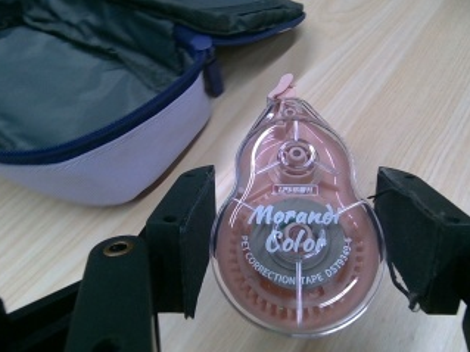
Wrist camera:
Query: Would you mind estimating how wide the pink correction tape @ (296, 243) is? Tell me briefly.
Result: The pink correction tape @ (296, 243) has a width of 0.04 m.
